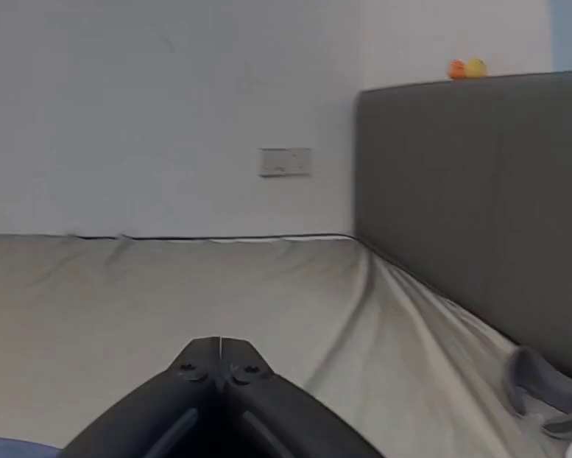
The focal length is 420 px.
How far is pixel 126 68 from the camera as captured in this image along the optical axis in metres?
1.196

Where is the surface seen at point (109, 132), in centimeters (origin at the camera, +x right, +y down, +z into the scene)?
(-56.7, -30.6, 123.7)

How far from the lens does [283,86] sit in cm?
134.7

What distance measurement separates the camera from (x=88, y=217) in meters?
1.291

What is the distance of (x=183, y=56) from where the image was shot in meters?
1.236

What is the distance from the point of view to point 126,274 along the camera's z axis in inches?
41.16

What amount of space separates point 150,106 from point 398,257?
2.931 ft

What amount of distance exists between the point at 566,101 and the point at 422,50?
1.842 ft

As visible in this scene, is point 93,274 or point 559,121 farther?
point 93,274

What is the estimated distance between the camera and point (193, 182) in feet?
4.444

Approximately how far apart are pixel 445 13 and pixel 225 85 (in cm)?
72.2

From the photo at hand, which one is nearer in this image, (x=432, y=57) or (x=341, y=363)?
(x=341, y=363)

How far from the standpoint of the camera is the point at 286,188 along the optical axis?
144.2 centimetres

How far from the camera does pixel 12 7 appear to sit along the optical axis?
3.370ft

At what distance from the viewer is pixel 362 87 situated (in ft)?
4.654

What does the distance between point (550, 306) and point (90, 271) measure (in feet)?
3.455

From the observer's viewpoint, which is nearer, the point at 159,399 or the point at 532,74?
the point at 159,399

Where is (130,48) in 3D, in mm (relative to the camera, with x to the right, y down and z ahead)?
(-489, -572, 1183)

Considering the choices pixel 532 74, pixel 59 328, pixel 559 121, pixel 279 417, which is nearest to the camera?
pixel 279 417

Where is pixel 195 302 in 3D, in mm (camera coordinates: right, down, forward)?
(-201, 169, 928)

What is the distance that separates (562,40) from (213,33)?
1023mm

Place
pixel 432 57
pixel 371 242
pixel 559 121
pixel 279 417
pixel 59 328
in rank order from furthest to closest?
1. pixel 371 242
2. pixel 432 57
3. pixel 59 328
4. pixel 559 121
5. pixel 279 417

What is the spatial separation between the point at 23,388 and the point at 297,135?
3.688 feet
